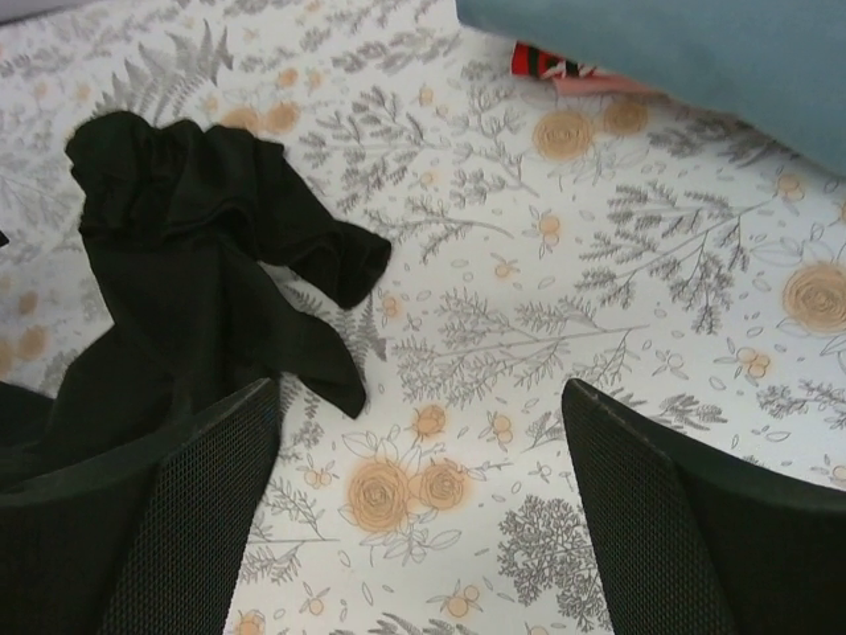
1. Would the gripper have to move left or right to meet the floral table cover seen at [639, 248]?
right
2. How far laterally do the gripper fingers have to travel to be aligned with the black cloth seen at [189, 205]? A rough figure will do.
16 cm to the left
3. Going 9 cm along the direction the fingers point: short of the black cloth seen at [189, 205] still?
yes
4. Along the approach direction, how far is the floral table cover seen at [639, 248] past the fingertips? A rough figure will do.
16 cm
